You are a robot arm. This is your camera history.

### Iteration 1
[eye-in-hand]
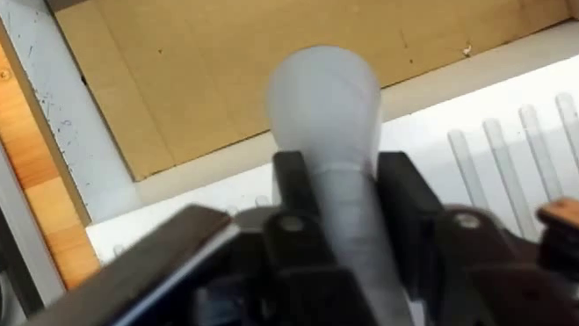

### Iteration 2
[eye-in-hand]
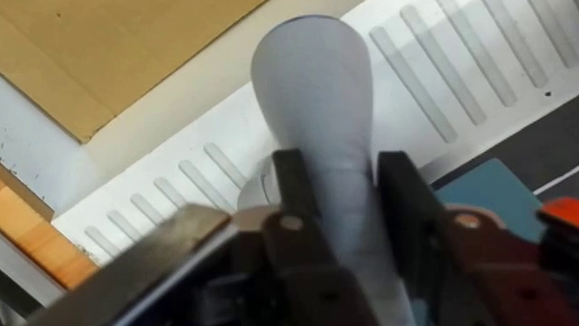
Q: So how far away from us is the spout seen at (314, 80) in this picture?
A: That's 17.9 centimeters.
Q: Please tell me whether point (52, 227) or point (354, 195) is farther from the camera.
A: Point (52, 227) is deeper.
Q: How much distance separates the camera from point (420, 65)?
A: The camera is 34.5 centimeters from point (420, 65).
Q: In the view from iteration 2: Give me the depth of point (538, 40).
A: 34.2 centimeters.
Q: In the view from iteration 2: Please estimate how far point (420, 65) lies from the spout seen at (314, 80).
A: It comes to 17.9 centimeters.
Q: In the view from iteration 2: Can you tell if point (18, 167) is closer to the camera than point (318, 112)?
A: no
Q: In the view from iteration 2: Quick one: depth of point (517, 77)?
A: 35.2 centimeters, roughly.
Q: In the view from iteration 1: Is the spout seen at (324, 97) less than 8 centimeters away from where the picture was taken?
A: no
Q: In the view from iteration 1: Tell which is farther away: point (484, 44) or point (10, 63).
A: Point (484, 44) is the more distant one.
